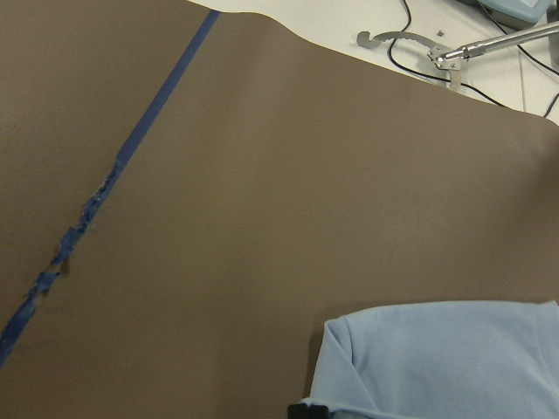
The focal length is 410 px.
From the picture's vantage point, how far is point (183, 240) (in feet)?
0.886

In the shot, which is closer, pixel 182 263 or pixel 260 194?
pixel 182 263

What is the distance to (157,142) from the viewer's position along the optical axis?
0.305m

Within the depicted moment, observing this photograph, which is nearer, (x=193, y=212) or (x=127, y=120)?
(x=193, y=212)

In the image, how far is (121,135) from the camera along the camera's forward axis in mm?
302

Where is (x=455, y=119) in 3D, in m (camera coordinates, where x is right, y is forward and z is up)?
(0.164, 0.379, 0.087)

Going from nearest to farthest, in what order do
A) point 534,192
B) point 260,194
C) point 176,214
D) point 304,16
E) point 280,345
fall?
point 280,345, point 176,214, point 260,194, point 534,192, point 304,16

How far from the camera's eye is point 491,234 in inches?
12.58

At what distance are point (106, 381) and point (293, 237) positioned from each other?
14.4cm

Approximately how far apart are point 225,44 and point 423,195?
0.721 ft

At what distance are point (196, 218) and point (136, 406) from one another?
0.391 ft

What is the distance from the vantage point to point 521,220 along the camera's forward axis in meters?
0.332

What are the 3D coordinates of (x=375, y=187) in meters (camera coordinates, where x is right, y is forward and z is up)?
(0.075, 0.322, 0.020)

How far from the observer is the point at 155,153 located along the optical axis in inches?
11.79

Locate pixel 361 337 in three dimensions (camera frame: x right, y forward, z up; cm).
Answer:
(5.2, 25.9, -8.0)

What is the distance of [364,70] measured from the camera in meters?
0.390

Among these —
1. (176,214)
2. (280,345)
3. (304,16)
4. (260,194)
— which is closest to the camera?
(280,345)

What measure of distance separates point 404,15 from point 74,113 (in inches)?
21.25

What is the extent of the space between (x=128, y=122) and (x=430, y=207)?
0.797ft

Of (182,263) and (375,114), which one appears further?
(375,114)

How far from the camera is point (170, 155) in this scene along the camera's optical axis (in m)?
0.301

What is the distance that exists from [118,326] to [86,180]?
10.6cm

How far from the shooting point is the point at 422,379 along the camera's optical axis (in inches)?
9.93
